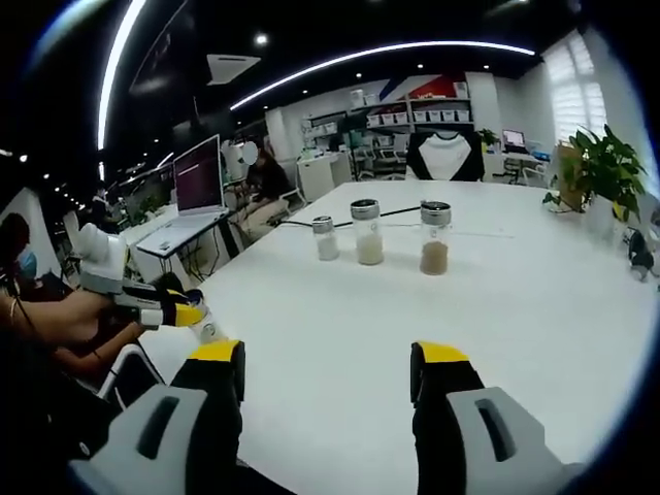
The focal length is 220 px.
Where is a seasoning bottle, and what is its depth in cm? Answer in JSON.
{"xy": [365, 210], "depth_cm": 38.9}
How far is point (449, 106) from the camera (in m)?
3.337
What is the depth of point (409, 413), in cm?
16.7
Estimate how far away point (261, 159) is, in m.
1.958
